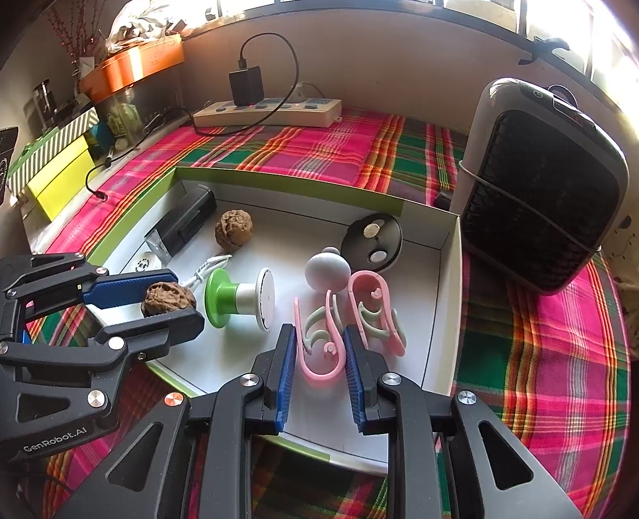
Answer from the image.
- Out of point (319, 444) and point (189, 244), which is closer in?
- Point (319, 444)
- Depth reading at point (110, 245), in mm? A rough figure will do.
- 147 millimetres
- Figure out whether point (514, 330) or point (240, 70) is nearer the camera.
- Point (514, 330)
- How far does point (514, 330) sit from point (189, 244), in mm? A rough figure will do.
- 244 millimetres
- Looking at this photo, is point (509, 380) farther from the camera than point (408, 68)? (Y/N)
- N
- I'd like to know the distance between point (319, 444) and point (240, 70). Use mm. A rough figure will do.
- 448 millimetres
